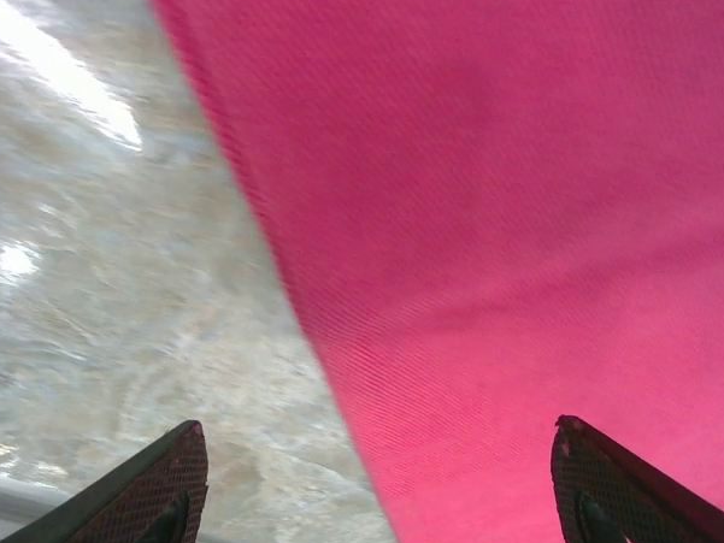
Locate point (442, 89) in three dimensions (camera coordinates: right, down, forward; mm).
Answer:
(15, -33, 85)

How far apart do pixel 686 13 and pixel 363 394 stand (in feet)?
0.384

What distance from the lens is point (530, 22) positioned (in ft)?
0.260

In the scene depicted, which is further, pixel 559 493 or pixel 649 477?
pixel 559 493

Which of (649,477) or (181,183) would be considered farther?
(181,183)

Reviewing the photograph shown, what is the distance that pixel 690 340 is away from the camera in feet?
0.488

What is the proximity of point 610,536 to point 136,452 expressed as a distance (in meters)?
0.129

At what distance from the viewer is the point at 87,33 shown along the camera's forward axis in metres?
0.072

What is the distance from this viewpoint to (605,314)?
134 mm

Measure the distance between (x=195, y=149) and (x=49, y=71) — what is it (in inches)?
0.94

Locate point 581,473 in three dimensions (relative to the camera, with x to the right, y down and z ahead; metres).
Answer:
(0.038, 0.035, 0.080)

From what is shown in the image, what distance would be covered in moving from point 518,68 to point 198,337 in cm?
9.2

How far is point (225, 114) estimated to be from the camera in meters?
0.082

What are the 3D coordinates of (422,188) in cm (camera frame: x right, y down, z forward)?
(1.2, -1.7, 9.8)

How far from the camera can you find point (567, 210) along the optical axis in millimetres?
107

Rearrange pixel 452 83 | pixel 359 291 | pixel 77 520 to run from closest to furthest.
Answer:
1. pixel 77 520
2. pixel 452 83
3. pixel 359 291

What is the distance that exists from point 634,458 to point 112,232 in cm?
10.1

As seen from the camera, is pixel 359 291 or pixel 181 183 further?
pixel 359 291

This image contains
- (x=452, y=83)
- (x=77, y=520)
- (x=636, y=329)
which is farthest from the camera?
(x=636, y=329)

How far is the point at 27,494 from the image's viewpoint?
151 mm

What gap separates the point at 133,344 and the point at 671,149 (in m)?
0.131

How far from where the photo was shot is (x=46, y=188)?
0.087m

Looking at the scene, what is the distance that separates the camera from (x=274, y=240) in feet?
0.332
